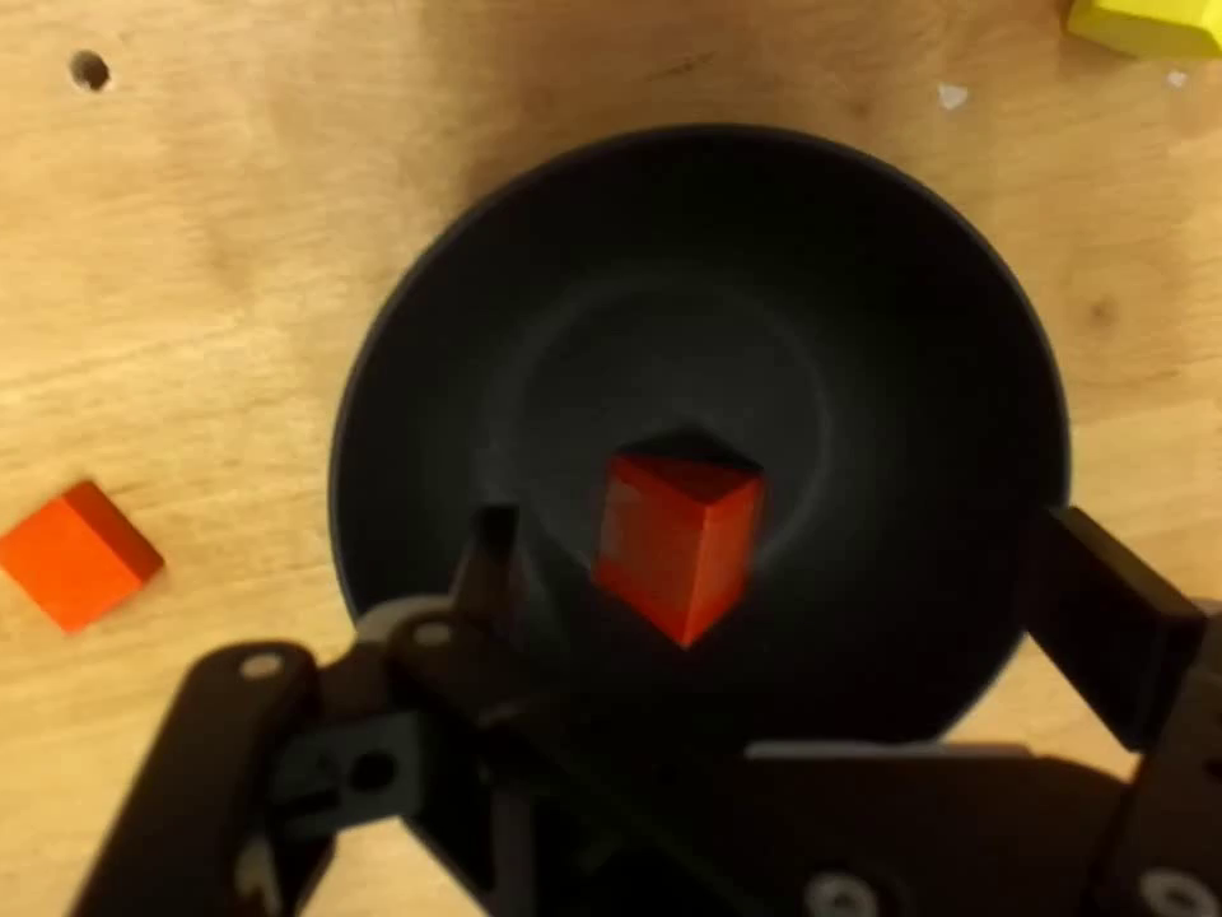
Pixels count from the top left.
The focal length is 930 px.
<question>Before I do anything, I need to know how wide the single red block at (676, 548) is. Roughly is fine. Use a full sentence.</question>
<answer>From the image, the width of the single red block at (676, 548) is estimated at 2 inches.</answer>
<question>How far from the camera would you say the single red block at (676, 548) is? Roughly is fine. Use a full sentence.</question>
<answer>The z-distance from the camera to the single red block at (676, 548) is 10 inches.</answer>
